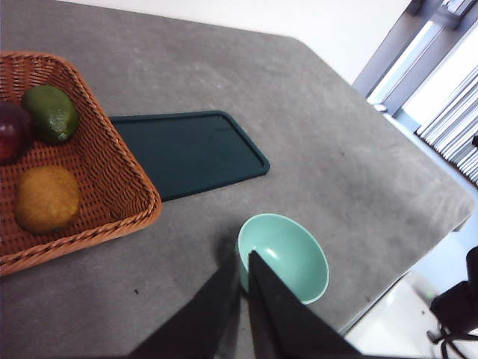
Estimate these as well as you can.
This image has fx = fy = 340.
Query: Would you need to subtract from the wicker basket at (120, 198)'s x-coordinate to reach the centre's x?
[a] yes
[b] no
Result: [b]
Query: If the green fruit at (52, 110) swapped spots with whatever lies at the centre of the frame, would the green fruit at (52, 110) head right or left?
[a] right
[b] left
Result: [a]
